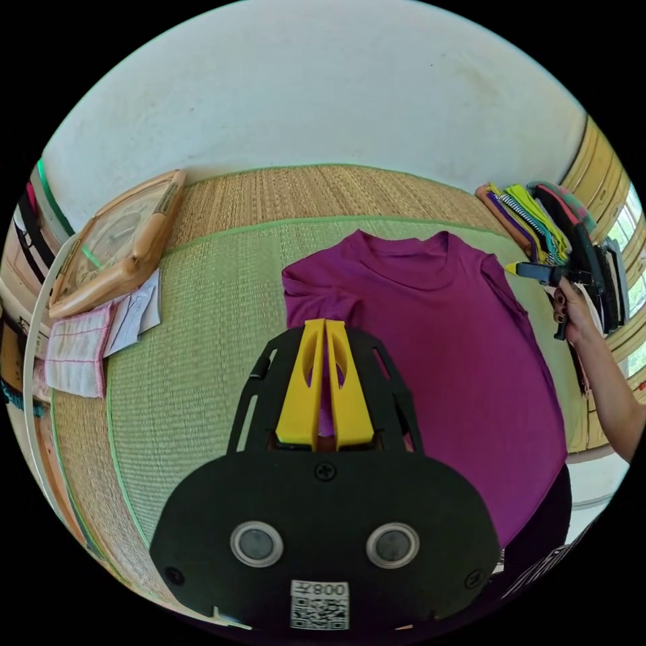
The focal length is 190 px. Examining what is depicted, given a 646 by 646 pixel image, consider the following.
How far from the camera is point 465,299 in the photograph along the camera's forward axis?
0.31 metres

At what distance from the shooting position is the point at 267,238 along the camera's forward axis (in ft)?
1.03

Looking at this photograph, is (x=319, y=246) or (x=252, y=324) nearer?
(x=252, y=324)

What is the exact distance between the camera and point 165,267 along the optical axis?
0.27 meters

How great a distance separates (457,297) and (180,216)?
639 millimetres

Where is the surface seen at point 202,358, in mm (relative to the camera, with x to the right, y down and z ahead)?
(-169, 39, 225)

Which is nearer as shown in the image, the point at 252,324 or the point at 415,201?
the point at 252,324

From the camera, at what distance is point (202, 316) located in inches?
9.73

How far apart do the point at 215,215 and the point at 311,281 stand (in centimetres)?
28.8

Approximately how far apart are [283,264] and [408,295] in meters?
0.21

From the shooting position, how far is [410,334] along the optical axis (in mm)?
269

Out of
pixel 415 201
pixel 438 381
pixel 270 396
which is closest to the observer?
pixel 270 396

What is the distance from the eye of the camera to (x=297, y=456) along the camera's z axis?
0.05 m

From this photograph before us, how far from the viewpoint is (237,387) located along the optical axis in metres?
0.22

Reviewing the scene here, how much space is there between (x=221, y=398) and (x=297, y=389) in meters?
0.19

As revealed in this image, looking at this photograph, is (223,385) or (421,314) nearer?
(223,385)

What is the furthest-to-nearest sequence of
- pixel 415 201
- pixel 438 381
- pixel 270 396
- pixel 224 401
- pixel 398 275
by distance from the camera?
pixel 415 201 → pixel 398 275 → pixel 438 381 → pixel 224 401 → pixel 270 396

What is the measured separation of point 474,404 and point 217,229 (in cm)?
56.5

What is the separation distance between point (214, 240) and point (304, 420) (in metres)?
0.37

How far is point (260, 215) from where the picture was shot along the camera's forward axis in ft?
1.11

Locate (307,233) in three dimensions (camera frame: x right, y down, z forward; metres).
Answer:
(-0.035, -0.180, 0.329)

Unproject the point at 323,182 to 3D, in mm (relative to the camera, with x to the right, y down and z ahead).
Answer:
(-8, -385, 414)

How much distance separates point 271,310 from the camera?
0.26m
